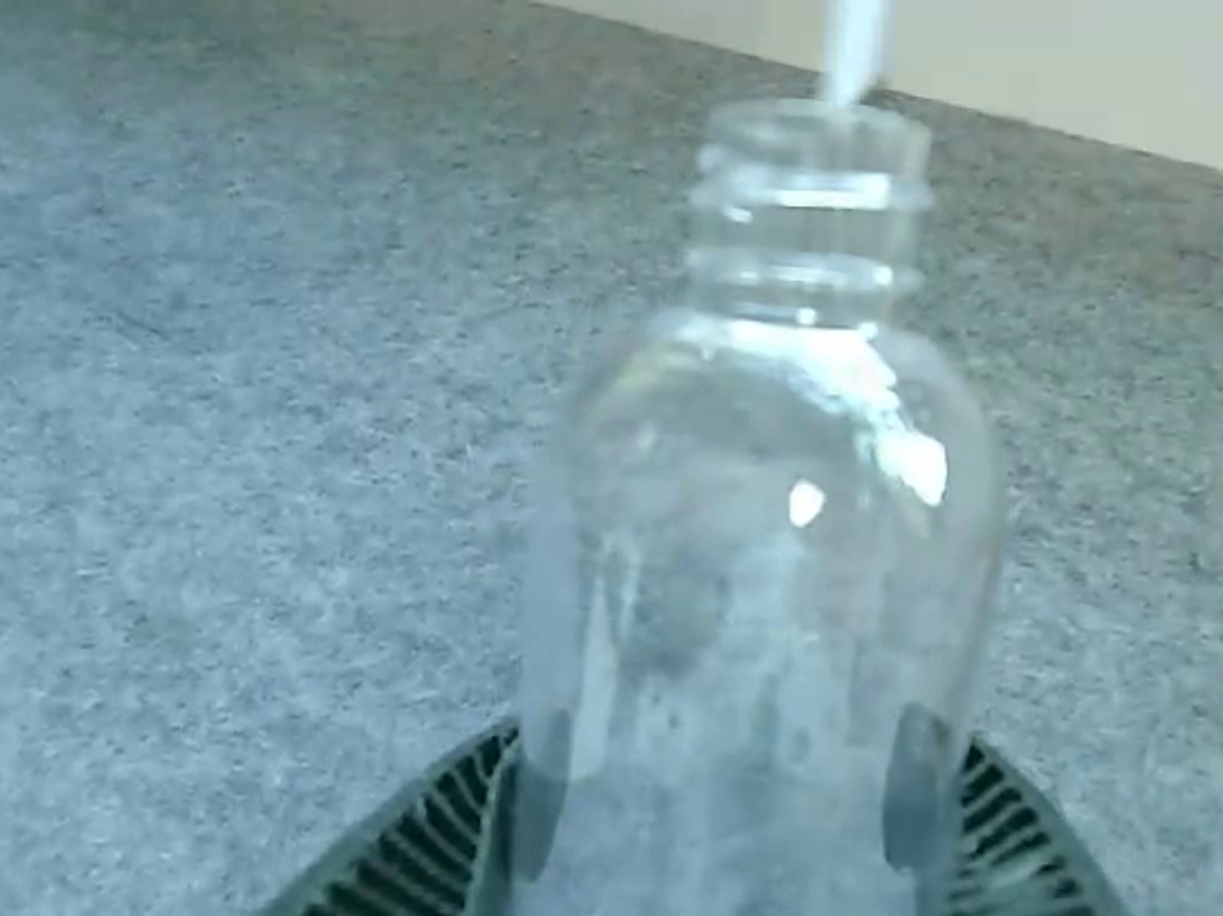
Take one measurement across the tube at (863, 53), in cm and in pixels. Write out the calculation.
Actual size ≈ 2.6 cm
Opposite edges: (829, 49), (887, 57)
Size in the image = sqrt((887 - 829)^2 + (57 - 49)^2) = 59 px
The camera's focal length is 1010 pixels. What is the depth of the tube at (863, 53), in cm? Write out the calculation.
Depth = focal length * actual size / size in the image = 1010 * 2.6 / 59 = 44.5 cm
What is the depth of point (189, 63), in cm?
47.0
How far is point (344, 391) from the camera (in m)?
0.297
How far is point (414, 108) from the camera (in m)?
0.430
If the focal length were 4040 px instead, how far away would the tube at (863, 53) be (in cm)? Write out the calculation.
Depth = focal length * actual size / size in the image = 4040 * 2.6 / 59 = 178.0 cm
